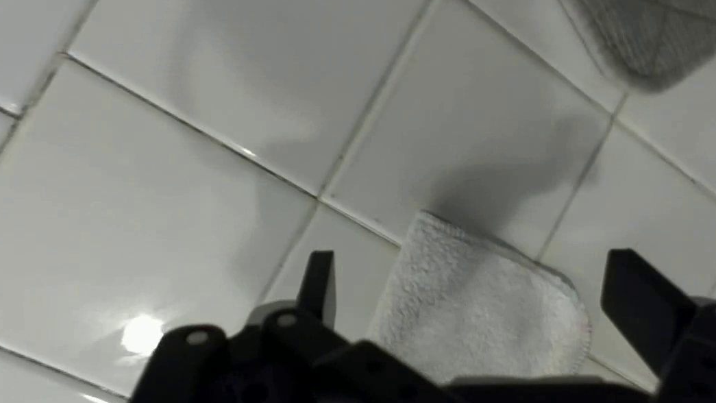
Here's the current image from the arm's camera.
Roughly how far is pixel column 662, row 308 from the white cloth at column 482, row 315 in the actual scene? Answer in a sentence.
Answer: The distance separating pixel column 662, row 308 and the white cloth at column 482, row 315 is roughly 12.4 cm.
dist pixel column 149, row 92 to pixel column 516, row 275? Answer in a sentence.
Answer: The distance separating pixel column 149, row 92 and pixel column 516, row 275 is roughly 18.4 cm.
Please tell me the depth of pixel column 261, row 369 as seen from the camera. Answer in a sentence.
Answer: The range from the camera to pixel column 261, row 369 is 11.3 cm.
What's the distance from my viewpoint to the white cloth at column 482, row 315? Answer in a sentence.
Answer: Relative to the camera, the white cloth at column 482, row 315 sits at a depth of 24.4 cm.
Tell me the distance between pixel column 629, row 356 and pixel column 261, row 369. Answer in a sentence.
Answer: The distance of pixel column 629, row 356 from pixel column 261, row 369 is about 23.6 cm.
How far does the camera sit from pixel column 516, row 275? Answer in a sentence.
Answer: The range from the camera to pixel column 516, row 275 is 24.5 cm.
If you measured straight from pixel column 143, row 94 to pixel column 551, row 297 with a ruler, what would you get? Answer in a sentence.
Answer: Measured point to point, pixel column 143, row 94 and pixel column 551, row 297 are 20.9 cm apart.
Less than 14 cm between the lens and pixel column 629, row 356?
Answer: Nope.
